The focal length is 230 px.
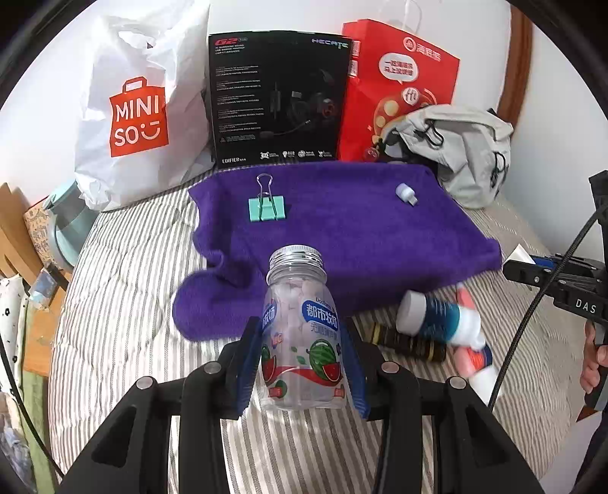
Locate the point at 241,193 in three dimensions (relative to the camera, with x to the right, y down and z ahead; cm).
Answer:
(-7.6, -9.0, 28.5)

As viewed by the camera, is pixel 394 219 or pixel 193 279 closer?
pixel 193 279

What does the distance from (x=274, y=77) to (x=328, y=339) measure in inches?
13.59

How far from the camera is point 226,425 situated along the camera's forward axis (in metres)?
0.138

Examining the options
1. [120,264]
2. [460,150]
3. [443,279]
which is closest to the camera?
[443,279]

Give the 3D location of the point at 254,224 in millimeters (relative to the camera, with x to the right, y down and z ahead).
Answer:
(-53, -45, 263)

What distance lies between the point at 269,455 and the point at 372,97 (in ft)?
1.491

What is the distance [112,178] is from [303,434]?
0.376m

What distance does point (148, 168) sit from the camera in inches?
9.92

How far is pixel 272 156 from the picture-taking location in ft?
1.183

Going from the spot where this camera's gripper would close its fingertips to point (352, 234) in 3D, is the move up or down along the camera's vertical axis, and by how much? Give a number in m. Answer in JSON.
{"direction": "up", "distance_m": 0.069}

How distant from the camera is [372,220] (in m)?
0.284

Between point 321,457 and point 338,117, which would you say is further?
point 338,117

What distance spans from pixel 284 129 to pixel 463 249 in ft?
1.051

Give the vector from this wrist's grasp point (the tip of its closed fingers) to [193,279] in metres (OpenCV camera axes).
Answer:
(-0.081, -0.023, 0.035)

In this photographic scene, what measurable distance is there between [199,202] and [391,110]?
1.083 feet

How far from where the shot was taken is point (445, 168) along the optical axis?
0.325 metres

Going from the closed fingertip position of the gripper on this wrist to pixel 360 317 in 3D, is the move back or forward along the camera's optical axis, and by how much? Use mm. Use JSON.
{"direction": "forward", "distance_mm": 73}

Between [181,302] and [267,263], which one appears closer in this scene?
[181,302]

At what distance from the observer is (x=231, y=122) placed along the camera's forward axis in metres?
0.299

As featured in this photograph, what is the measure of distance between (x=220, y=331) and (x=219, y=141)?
295mm

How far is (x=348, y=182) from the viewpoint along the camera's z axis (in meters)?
0.325

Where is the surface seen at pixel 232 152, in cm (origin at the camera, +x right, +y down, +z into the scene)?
(-11.1, -18.1, 33.9)

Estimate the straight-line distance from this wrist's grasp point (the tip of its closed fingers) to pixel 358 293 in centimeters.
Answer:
6.7

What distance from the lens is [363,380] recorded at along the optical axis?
0.240 feet

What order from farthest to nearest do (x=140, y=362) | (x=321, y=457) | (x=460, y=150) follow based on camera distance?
(x=460, y=150), (x=140, y=362), (x=321, y=457)

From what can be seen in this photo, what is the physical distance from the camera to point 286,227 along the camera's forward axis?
264 mm
